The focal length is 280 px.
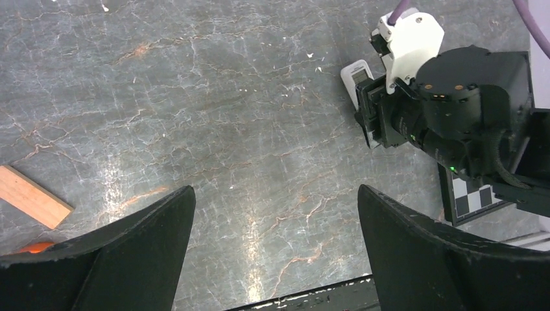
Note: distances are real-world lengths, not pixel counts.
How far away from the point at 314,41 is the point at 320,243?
0.306 metres

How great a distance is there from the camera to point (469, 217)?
523 millimetres

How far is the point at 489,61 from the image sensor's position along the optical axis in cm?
20.5

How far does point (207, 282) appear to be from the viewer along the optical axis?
355 millimetres

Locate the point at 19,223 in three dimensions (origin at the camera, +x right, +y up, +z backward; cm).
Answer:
(-26.6, -6.8, -28.4)

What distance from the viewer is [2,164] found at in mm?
280

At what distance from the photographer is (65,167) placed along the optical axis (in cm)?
30.0

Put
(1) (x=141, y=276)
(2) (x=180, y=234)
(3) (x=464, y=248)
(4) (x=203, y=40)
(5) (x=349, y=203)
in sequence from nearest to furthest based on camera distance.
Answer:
(3) (x=464, y=248)
(1) (x=141, y=276)
(2) (x=180, y=234)
(4) (x=203, y=40)
(5) (x=349, y=203)

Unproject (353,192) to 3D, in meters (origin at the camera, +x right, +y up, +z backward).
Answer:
(0.117, -0.057, -0.446)

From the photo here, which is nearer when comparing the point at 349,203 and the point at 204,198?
the point at 204,198

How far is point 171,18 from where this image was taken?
13.60 inches

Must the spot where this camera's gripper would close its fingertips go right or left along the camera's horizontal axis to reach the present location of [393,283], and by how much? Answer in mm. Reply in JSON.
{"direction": "right", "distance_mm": 44}

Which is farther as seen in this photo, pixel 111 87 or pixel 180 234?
pixel 111 87

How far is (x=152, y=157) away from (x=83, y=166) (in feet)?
0.234

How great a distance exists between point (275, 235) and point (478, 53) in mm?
306

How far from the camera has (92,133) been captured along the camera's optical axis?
1.019ft

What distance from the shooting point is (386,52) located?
29.0cm

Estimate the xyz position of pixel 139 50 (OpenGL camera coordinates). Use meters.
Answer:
(-0.167, 0.126, -0.331)

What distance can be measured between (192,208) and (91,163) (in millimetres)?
236

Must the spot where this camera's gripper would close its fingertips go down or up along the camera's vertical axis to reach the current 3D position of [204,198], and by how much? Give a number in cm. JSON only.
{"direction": "down", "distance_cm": 3.5}

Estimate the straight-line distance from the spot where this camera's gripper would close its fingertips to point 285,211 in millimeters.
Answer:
258

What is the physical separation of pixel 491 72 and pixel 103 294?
25.4 cm

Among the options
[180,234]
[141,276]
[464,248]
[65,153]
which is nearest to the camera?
[464,248]

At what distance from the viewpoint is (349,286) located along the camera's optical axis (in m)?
0.438

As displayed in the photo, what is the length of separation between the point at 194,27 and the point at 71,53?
14.0 cm

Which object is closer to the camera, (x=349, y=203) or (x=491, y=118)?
(x=491, y=118)

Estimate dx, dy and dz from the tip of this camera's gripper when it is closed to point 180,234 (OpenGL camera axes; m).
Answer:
(-0.042, -0.016, 0.024)
